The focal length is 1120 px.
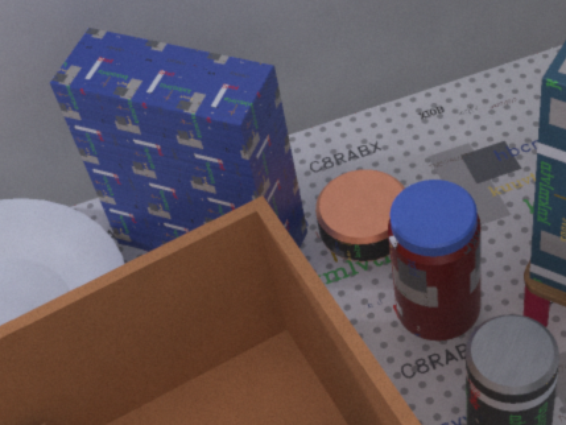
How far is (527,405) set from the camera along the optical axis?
0.789 metres

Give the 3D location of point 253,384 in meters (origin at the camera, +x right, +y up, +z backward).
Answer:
(-0.024, -0.144, -0.942)

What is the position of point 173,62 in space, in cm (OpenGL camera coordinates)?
(-8.6, 11.7, -88.5)

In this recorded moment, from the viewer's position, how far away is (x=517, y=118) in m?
1.087

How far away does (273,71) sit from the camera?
2.858ft

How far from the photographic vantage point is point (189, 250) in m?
0.835

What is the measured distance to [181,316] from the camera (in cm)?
88.5

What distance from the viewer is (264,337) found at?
962mm

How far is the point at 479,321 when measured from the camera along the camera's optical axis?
37.50 inches

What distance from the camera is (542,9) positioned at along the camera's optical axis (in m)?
1.313
